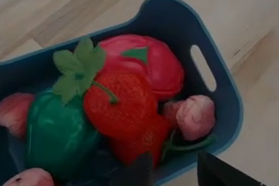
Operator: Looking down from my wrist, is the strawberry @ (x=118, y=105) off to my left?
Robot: yes
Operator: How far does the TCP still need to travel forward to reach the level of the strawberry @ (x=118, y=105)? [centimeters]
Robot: 3.8
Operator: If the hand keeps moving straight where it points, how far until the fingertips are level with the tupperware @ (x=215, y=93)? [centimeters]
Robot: 7.2
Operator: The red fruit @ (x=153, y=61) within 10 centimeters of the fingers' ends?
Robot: yes
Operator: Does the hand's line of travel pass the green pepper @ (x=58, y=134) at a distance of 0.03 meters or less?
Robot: no
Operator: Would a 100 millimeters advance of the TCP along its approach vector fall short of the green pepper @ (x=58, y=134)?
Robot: no
